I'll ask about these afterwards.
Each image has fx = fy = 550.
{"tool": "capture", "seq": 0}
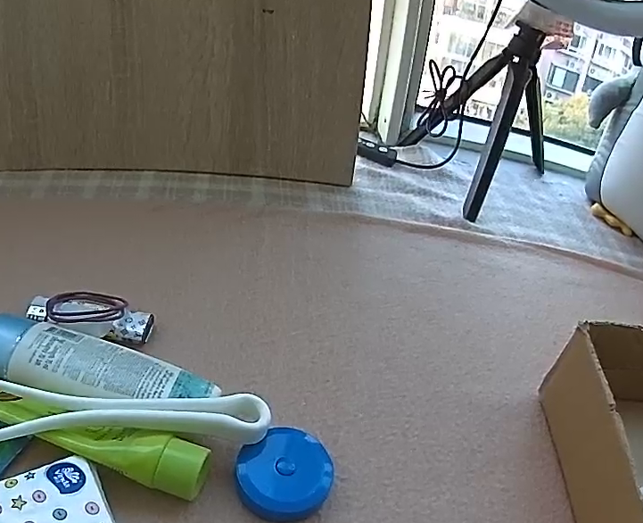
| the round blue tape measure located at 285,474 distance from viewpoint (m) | 0.25 |
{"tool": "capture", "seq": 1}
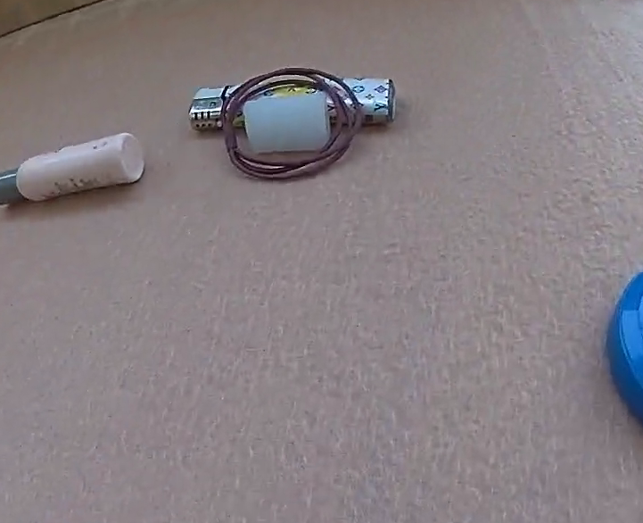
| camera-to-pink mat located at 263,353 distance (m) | 0.16 |
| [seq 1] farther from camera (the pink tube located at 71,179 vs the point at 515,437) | pink tube located at 71,179 |
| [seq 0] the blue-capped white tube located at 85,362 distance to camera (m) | 0.27 |
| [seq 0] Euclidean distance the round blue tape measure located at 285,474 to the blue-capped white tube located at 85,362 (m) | 0.12 |
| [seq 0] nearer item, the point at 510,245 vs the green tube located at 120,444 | green tube located at 120,444 |
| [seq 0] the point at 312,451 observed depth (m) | 0.27 |
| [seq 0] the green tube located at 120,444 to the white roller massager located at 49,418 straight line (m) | 0.04 |
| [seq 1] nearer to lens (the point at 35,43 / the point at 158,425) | point at 158,425 |
